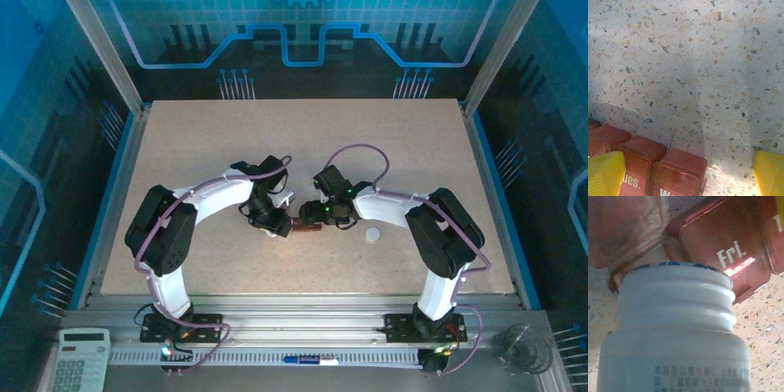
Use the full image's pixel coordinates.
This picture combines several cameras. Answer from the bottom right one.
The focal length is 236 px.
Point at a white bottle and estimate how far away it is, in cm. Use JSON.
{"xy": [673, 373], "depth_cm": 5.5}
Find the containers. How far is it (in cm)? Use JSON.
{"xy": [722, 240], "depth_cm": 8.4}
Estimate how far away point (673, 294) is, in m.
0.062
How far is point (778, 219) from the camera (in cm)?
8.6
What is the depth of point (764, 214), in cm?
8.4
